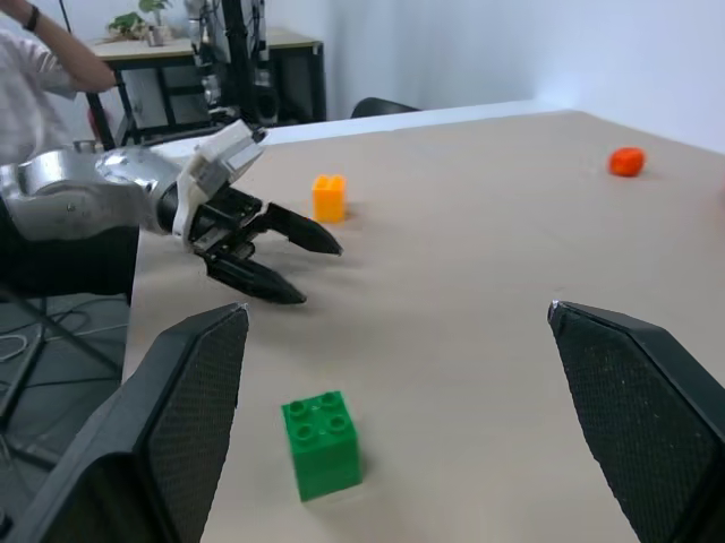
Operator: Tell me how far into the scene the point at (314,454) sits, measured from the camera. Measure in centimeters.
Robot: 19.8
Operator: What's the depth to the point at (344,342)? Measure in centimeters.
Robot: 30.8
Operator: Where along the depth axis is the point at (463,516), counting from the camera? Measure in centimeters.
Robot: 20.5
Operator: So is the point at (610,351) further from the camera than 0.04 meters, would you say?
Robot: yes
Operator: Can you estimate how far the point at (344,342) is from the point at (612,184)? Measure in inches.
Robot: 17.1
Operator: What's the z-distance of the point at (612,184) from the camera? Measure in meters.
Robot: 0.552
